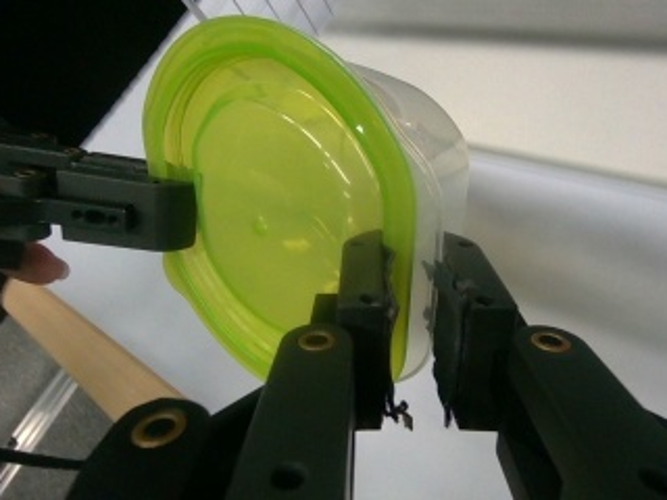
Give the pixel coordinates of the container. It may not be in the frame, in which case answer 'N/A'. column 276, row 209
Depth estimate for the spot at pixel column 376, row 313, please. 7.5 cm
